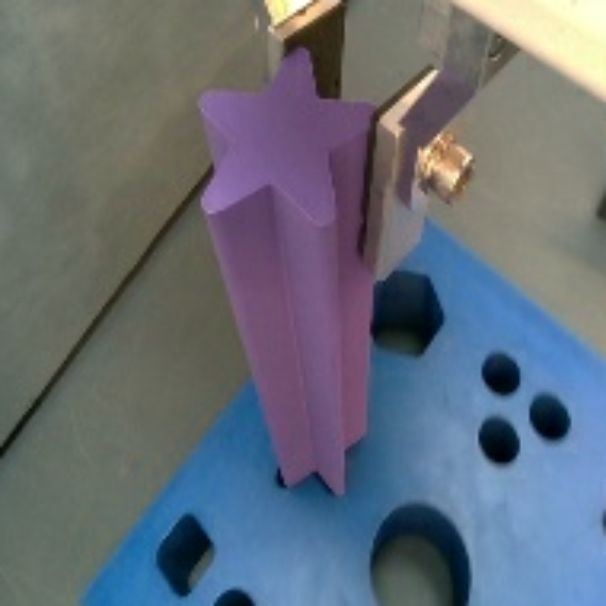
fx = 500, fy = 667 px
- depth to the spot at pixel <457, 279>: 26.9 cm
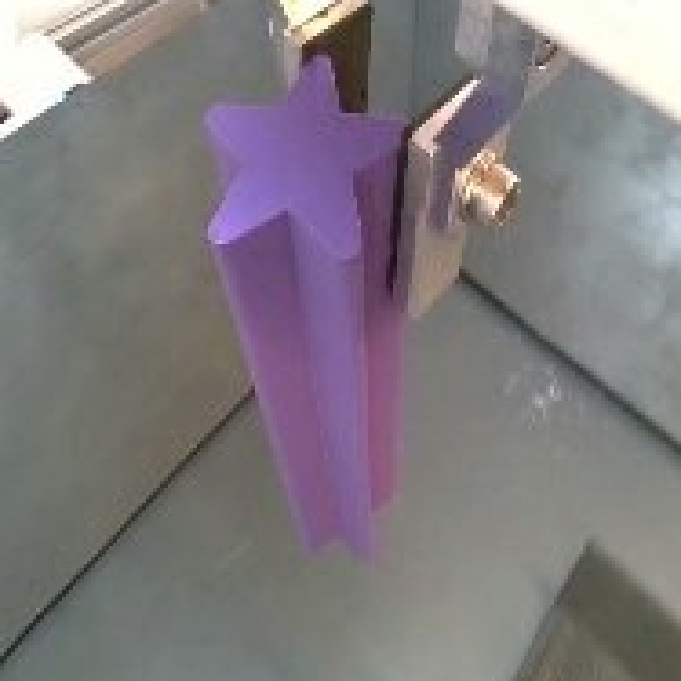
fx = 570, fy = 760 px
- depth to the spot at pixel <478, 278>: 52.5 cm
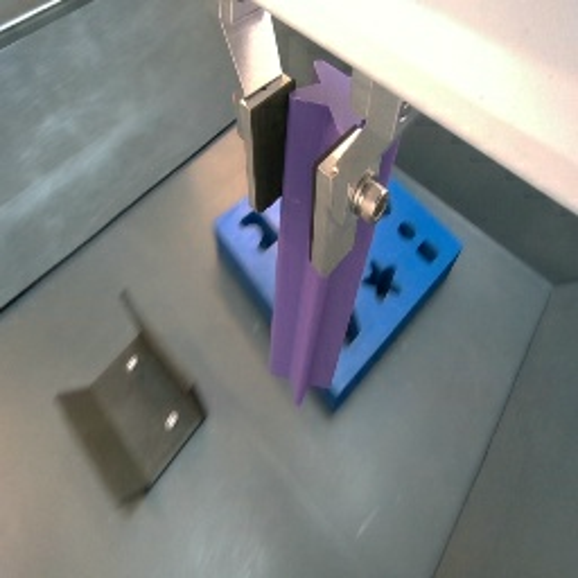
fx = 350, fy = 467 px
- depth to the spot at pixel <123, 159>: 52.0 cm
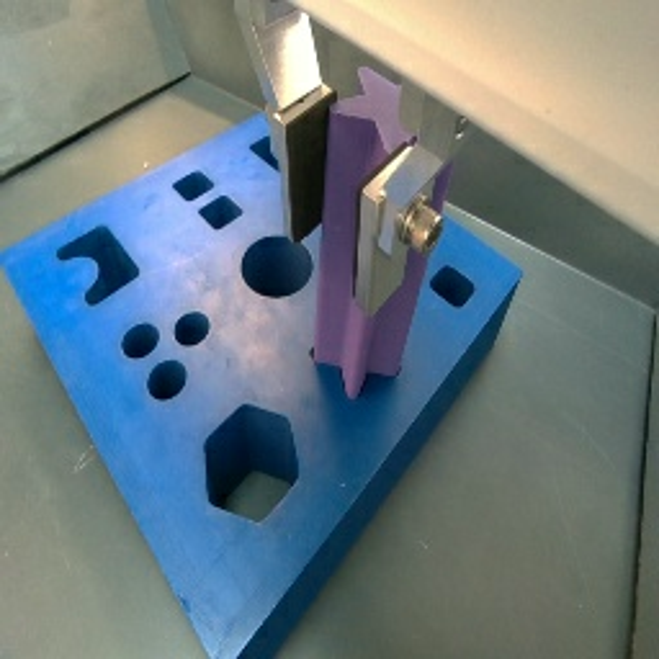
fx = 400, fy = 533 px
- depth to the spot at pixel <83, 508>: 21.5 cm
